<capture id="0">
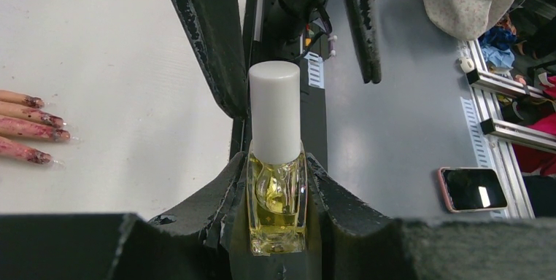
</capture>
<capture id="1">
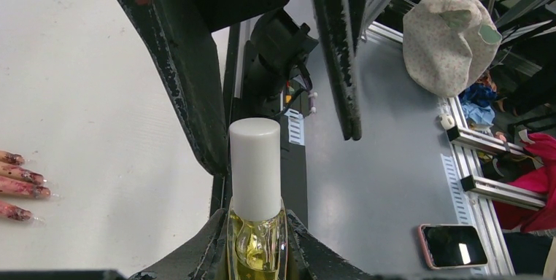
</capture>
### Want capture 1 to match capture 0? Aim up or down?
down

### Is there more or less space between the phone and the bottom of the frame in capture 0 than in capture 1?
more

